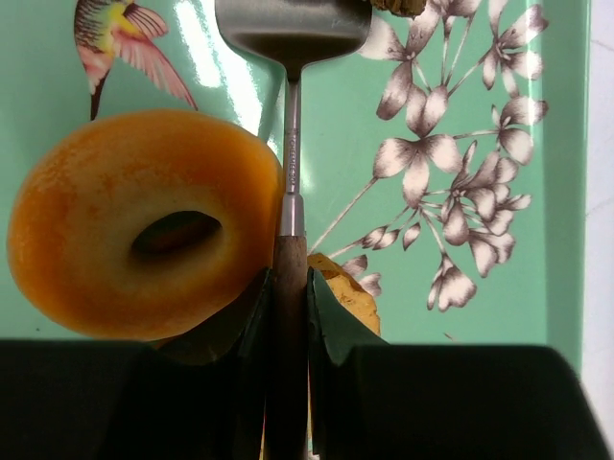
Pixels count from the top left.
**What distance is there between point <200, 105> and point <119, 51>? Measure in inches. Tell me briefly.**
Going straight from point <200, 105> to point <119, 51> covers 1.3 in.

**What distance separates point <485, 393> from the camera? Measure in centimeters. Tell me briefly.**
The distance from the camera to point <485, 393> is 3.1 cm.

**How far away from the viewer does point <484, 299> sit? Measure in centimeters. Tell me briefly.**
The z-distance from the camera to point <484, 299> is 22.3 cm.

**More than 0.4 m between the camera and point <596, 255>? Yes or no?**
No

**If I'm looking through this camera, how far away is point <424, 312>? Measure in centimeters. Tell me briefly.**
Measured from the camera, point <424, 312> is 21.2 cm away.

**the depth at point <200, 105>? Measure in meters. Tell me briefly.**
From the viewpoint of this photo, point <200, 105> is 0.148 m away.

